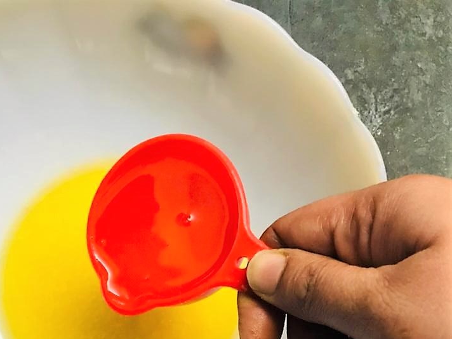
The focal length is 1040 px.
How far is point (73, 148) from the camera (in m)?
0.405
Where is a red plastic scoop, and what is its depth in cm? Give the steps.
Position in the image: (169, 225)
Edges: (120, 312), (214, 146)
Apparent size = √((214 - 120)² + (312 - 146)²) = 191 px
Actual size ≈ 6.3 cm
Depth = focal length × actual size / apparent size = 1040 × 6.3 / 191 = 34.3 cm
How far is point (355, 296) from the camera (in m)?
0.270
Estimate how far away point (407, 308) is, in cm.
26.1
